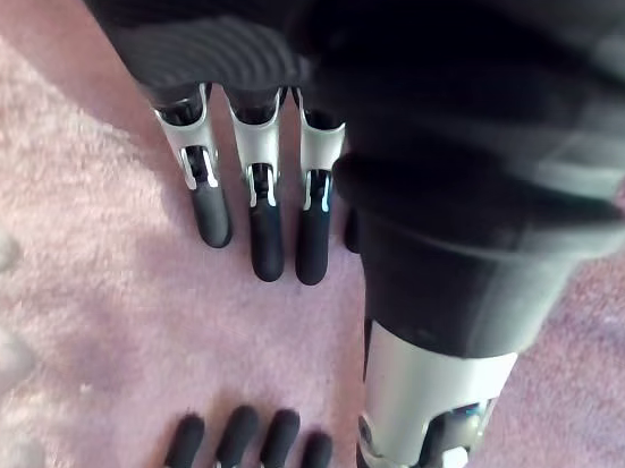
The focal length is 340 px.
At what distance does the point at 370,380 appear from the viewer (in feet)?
0.316

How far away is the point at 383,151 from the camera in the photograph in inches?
2.38

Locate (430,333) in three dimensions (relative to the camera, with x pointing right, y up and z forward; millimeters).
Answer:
(26, -22, 73)

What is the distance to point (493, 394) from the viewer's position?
0.260 feet

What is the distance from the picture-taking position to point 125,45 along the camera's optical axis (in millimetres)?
81

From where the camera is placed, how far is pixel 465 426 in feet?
0.270

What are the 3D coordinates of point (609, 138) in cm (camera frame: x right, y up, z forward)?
(4.8, 1.5, 5.3)

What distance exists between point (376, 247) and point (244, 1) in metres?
0.052

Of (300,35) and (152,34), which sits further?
(152,34)

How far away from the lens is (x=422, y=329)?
0.239 ft

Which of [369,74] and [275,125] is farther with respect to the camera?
[275,125]

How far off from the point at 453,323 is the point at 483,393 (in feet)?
0.109

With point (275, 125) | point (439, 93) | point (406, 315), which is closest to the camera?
point (439, 93)

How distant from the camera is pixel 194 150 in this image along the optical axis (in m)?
0.123

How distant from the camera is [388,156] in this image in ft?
0.197

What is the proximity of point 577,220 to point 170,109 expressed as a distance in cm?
11.0

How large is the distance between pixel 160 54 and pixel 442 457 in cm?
12.1

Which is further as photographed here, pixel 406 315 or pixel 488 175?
pixel 406 315

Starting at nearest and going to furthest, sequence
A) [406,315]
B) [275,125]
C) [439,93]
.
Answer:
[439,93], [406,315], [275,125]

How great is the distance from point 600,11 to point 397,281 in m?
0.050

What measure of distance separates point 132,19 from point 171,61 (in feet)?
0.037

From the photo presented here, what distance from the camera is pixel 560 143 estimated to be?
0.044m

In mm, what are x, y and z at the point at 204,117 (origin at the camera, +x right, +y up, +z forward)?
(-36, 39, 116)
